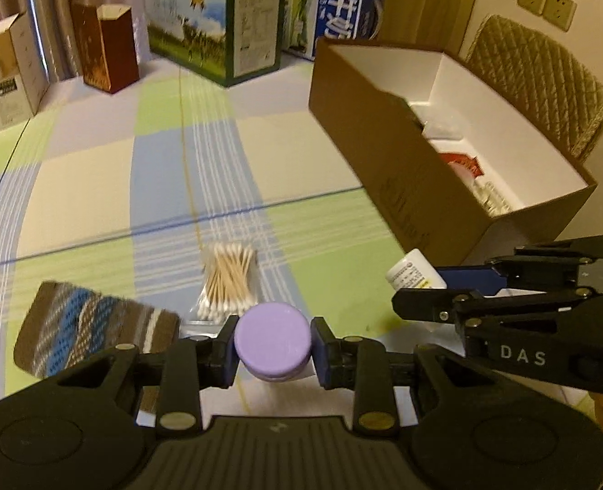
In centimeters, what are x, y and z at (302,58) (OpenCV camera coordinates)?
(0.6, -37.7, 61.6)

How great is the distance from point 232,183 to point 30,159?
316 mm

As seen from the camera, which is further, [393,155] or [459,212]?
[393,155]

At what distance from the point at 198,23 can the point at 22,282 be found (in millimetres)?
457

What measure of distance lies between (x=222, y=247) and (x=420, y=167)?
0.190 metres

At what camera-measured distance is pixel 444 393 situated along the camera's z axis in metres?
0.069

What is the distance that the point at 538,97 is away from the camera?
2.007ft

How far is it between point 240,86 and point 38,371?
497mm

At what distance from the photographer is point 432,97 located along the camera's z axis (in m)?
0.544

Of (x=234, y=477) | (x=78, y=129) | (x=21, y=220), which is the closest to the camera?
(x=234, y=477)

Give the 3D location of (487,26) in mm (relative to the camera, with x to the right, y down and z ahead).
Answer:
(500, -568, 657)

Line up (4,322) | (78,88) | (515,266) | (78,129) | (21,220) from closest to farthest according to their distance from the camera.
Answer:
1. (515,266)
2. (4,322)
3. (21,220)
4. (78,129)
5. (78,88)

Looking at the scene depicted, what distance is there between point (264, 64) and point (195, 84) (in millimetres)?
124

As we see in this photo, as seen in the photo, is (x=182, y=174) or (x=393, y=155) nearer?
(x=393, y=155)

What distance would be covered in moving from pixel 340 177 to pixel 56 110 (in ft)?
1.620

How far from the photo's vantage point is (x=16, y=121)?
0.404m

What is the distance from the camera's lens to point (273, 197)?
1.218 feet

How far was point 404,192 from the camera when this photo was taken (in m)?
0.320

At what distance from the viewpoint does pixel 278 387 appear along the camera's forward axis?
0.811 feet

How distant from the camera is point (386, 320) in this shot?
296 mm

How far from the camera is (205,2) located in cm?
40.6

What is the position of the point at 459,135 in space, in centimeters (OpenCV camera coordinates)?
(26.0, -17.7, 49.4)

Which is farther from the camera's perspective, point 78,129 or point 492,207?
point 78,129
